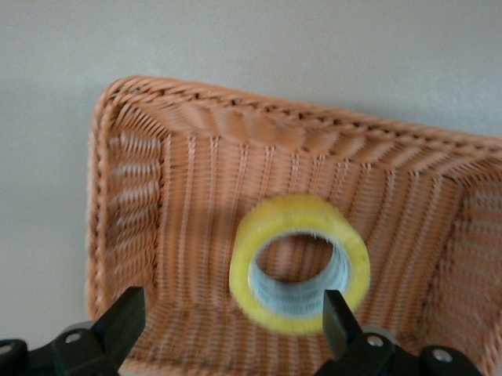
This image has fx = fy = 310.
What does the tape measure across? 11.1cm
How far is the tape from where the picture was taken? 23.7cm
